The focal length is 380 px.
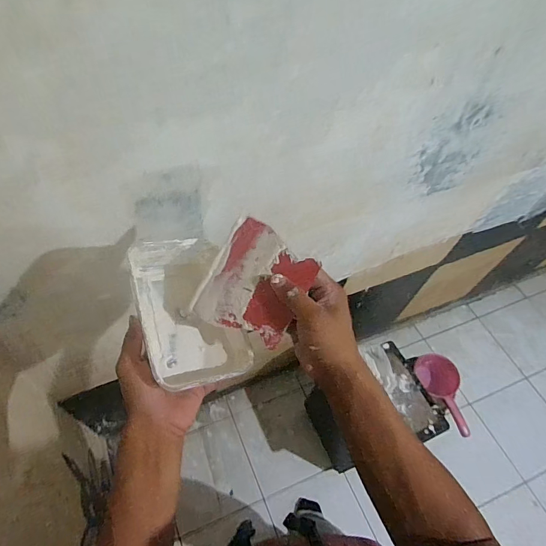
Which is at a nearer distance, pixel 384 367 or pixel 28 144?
pixel 28 144

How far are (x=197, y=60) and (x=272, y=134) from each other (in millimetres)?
157

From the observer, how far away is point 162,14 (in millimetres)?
353

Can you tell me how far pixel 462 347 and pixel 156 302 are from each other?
1.510 m

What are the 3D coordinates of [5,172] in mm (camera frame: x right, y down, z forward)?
(-294, -110, 397)

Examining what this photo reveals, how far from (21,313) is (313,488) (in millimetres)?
1072

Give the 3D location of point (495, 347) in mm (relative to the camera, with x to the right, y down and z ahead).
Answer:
(906, 308, 1633)

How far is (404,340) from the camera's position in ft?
5.355

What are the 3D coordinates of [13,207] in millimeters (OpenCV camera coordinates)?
(-312, -78, 434)

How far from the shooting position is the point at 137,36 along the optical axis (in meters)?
0.357

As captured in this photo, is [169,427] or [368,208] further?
[368,208]

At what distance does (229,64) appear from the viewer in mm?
420

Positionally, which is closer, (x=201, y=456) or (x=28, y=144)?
(x=28, y=144)

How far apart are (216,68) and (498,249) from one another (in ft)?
4.273

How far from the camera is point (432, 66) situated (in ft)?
1.849

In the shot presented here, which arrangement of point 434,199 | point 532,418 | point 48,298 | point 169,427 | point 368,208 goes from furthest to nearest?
point 532,418 → point 434,199 → point 368,208 → point 48,298 → point 169,427

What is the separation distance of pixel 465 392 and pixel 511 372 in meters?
0.239

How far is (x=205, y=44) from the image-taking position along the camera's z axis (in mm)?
391

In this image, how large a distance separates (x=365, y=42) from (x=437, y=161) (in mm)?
347

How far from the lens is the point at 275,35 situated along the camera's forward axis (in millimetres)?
420

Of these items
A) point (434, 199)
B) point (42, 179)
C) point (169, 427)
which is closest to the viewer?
point (169, 427)

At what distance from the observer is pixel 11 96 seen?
346 mm

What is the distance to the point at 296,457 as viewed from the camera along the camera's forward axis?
130.1 centimetres
